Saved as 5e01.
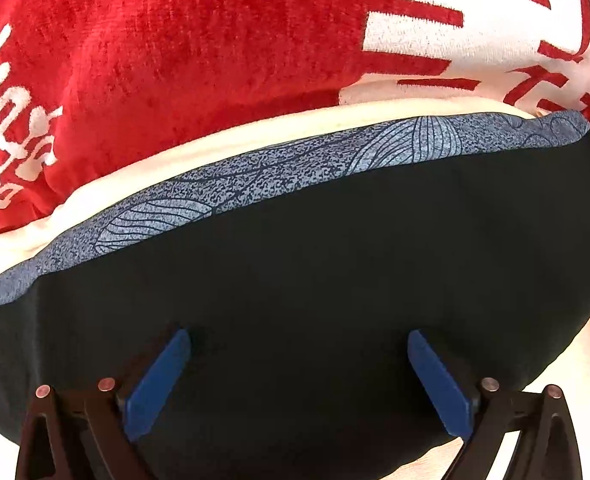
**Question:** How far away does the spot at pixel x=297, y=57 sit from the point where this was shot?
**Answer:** 12.8 centimeters.

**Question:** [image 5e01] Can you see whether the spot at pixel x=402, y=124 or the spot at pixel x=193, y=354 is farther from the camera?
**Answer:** The spot at pixel x=402, y=124.

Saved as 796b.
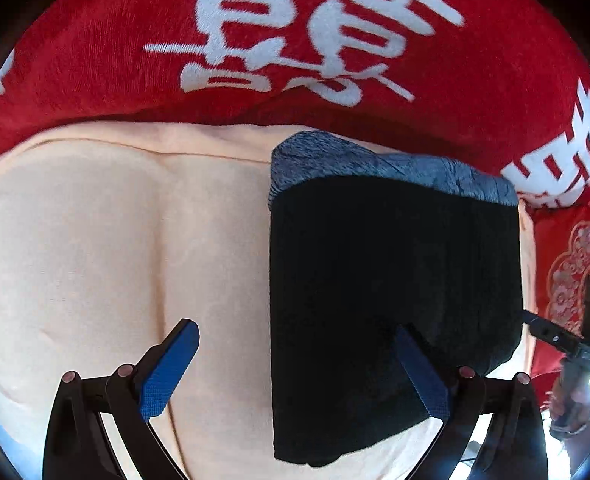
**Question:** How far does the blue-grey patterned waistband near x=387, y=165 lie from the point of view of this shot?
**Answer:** 12.4 centimeters.

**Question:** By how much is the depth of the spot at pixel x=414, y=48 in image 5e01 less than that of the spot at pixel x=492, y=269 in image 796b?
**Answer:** 2.1 centimeters.

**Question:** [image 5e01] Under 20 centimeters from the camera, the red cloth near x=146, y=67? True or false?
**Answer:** True.

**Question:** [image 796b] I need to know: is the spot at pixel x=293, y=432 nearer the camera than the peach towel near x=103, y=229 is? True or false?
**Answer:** True.

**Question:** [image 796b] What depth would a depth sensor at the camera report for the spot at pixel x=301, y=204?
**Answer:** 12.4 centimeters.

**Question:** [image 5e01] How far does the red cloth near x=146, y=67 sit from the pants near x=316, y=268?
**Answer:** 15.1 centimeters.

